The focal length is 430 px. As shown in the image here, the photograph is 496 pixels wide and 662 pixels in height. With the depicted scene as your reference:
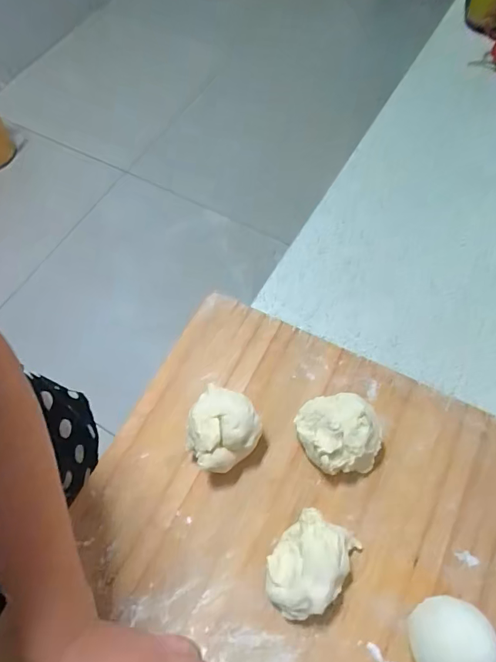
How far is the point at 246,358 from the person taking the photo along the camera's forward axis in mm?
459

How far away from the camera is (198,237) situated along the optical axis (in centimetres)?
160.9

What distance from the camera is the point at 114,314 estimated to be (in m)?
1.880

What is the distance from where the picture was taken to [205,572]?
37.6cm

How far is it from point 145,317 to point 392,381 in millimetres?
1537

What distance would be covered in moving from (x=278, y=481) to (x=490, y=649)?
19.4 cm

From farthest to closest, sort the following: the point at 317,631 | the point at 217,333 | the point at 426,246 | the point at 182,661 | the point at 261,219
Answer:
the point at 261,219 > the point at 426,246 > the point at 217,333 > the point at 317,631 > the point at 182,661

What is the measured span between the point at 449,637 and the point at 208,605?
7.41 inches

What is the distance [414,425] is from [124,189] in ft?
5.037

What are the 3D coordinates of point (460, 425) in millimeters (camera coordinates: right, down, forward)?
(207, 92, 420)

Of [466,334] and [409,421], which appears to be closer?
[409,421]

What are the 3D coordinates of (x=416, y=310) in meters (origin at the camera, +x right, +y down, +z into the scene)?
(0.195, -0.023, 0.497)

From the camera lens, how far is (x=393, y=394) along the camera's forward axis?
43.6 centimetres

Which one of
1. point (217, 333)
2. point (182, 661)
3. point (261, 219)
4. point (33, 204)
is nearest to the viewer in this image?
point (182, 661)

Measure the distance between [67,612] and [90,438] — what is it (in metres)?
0.356

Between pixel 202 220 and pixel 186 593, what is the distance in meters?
1.350

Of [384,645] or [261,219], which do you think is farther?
[261,219]

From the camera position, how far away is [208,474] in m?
0.410

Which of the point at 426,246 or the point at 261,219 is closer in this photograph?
the point at 426,246

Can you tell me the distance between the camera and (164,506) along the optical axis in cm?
40.1

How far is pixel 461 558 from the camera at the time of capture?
0.371 m

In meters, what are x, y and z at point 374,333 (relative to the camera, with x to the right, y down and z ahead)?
(0.143, 0.003, 0.490)

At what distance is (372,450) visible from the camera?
387mm
